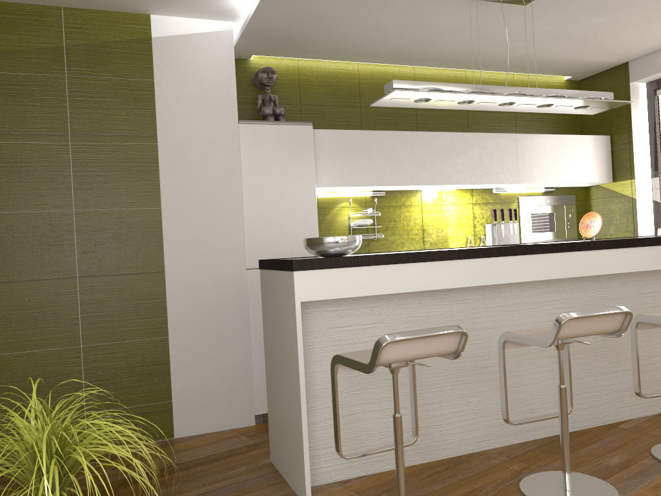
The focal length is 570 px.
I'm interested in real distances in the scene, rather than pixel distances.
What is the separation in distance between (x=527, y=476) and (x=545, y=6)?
288cm

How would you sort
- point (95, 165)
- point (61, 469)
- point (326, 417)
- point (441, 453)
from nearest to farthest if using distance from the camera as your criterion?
point (61, 469) → point (326, 417) → point (441, 453) → point (95, 165)

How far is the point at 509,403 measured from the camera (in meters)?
3.27

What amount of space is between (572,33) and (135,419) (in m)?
4.09

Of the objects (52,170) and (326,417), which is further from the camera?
(52,170)

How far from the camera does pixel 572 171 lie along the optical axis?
5.09m

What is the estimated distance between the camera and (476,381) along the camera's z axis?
3.19 metres

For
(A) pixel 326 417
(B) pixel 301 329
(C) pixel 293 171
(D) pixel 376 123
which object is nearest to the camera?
(B) pixel 301 329

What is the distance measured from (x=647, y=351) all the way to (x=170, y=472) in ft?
9.83

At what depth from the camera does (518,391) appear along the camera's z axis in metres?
3.29

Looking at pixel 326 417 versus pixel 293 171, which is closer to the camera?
pixel 326 417

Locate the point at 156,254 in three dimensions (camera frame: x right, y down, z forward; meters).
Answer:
(-1.12, 0.04, 3.69)

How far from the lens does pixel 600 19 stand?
158 inches

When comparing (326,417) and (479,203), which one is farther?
(479,203)

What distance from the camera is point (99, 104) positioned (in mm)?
3591

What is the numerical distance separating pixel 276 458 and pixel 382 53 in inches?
121

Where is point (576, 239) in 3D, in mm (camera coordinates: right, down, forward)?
(2358, -84, 5495)

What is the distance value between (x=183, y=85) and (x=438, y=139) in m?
2.03

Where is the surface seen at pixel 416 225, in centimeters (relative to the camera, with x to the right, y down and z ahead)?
(74, -19, 491)

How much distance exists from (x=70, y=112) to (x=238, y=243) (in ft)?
4.32

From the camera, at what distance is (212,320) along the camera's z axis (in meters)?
3.81

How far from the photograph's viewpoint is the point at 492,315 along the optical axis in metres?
3.24

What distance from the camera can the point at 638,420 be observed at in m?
3.55
